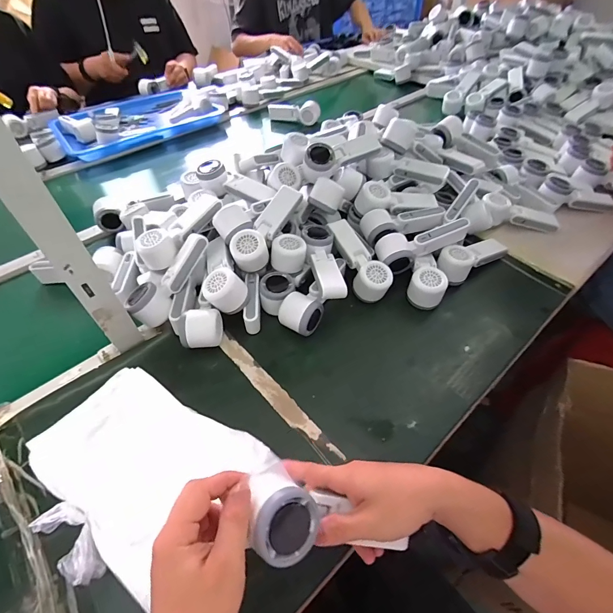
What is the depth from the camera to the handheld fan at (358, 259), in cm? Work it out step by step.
Opposite edges: (343, 219), (375, 302)
Physical size across the line of sight ≈ 15.9 cm
Apparent size = sqrt((375 - 343)^2 + (302 - 219)^2) = 89 px
Focal length ≈ 350 px
Depth = focal length * physical size / apparent size = 350 * 15.9 / 89 = 62.5 cm
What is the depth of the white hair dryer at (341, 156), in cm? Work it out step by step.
Opposite edges: (303, 172), (377, 135)
Physical size across the line of sight ≈ 16.1 cm
Apparent size = sqrt((377 - 303)^2 + (172 - 135)^2) = 83 px
Depth = focal length * physical size / apparent size = 350 * 16.1 / 83 = 67.9 cm
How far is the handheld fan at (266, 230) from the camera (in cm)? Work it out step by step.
Opposite edges: (300, 192), (239, 267)
Physical size across the line of sight ≈ 16.5 cm
Apparent size = sqrt((300 - 239)^2 + (267 - 192)^2) = 97 px
Depth = focal length * physical size / apparent size = 350 * 16.5 / 97 = 59.5 cm
